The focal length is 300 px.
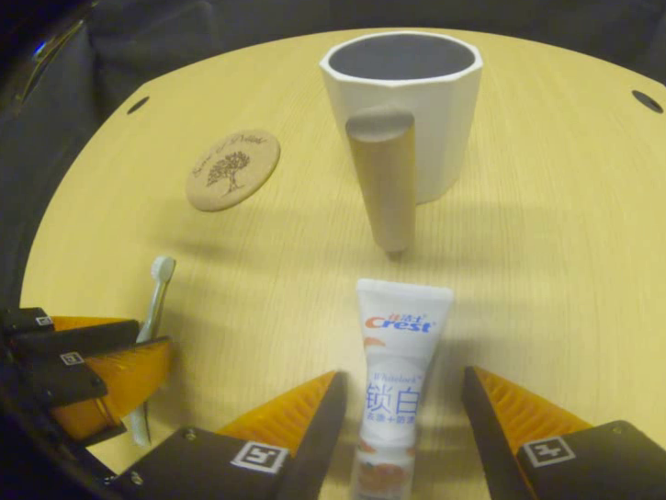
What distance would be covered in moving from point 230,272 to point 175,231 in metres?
0.082

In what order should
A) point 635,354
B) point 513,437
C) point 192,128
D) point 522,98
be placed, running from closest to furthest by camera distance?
1. point 513,437
2. point 635,354
3. point 522,98
4. point 192,128

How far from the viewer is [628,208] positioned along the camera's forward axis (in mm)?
146

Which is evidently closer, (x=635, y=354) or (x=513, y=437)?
(x=513, y=437)

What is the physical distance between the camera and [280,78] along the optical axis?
32.6 cm

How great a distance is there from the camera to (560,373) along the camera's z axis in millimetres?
119

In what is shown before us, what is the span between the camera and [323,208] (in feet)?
0.669

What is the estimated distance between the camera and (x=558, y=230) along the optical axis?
156 mm

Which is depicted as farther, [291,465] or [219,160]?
[219,160]

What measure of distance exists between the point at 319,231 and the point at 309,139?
10.5cm

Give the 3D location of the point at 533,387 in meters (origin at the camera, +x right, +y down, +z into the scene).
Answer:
(0.105, 0.084, 0.121)

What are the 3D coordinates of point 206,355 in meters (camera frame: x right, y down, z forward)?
(-0.088, 0.075, 0.177)

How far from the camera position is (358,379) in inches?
5.87

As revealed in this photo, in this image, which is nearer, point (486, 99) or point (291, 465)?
point (291, 465)

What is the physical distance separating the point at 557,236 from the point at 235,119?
0.327m

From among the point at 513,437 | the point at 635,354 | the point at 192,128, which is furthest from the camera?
the point at 192,128

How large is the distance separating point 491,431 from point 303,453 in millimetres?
69

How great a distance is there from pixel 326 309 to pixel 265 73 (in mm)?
380

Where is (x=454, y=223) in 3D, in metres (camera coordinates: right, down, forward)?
(0.074, -0.020, 0.176)

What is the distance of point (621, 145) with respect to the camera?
0.172m

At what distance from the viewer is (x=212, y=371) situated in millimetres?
171

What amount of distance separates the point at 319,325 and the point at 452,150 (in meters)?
0.132

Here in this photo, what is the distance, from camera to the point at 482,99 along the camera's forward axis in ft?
0.752
